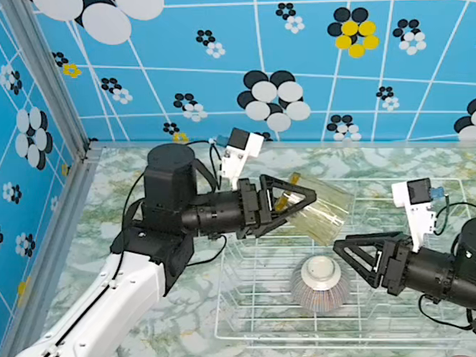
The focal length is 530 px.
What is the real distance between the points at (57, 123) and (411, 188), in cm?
86.5
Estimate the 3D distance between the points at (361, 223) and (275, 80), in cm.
36.0
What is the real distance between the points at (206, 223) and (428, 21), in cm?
63.4
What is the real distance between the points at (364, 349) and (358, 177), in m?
0.396
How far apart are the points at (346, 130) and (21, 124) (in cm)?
68.8
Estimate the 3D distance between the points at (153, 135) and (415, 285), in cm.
80.6
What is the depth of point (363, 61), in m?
1.095
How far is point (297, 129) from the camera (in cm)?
123.6
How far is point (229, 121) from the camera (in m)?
1.220
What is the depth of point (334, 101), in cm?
118.8
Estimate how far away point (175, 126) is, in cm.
123.4
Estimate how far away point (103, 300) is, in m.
0.527
